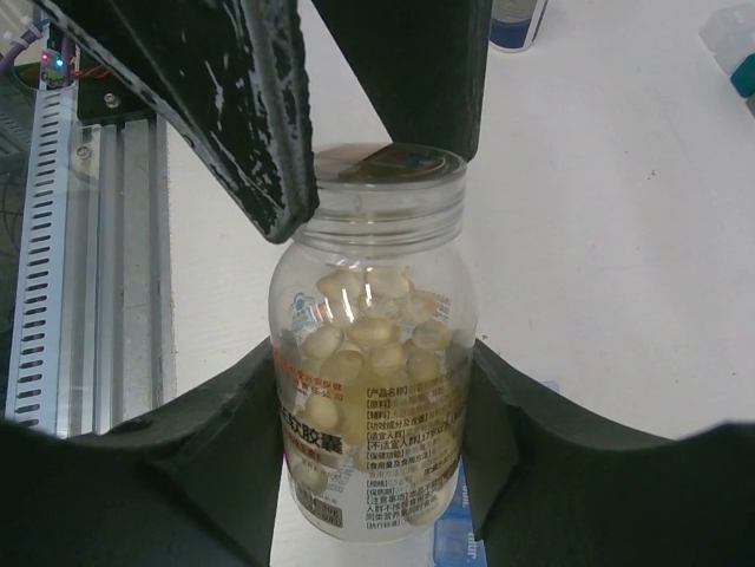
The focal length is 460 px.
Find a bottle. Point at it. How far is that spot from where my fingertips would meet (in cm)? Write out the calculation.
Where the fingertips would meet: at (374, 341), depth ≈ 14.9 cm
Bottle: at (373, 307), depth ≈ 9.0 cm
Ahead = object depth − fingertip depth = 9.0 − 14.9 = -5.9 cm
Right of the fingertips ≈ 0.0 cm
Down from the fingertips ≈ -1.4 cm
Distance = √(ahead² + right² + down²) = √((-5.9)² + 0.0² + (-1.4)²) = 6.1 cm
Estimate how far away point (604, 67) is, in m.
0.43
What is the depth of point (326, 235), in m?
0.09
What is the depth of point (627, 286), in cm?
35.2
